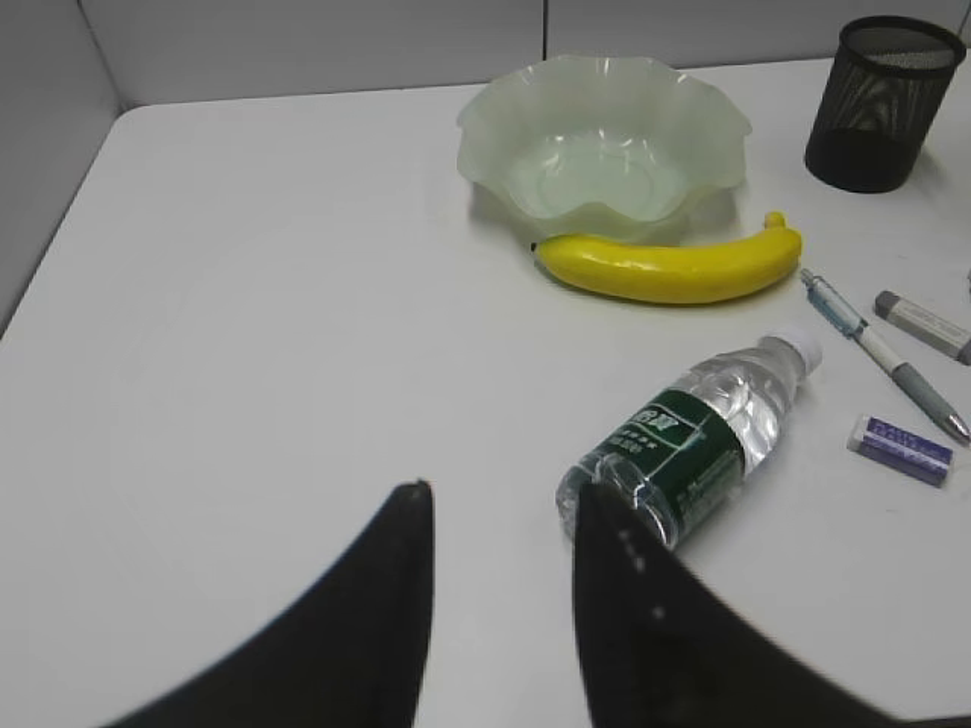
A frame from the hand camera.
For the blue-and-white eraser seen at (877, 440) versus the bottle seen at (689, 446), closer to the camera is the bottle.
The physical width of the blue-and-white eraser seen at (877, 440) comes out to 2.1 cm.
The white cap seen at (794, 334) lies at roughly 42.4 cm from the camera.
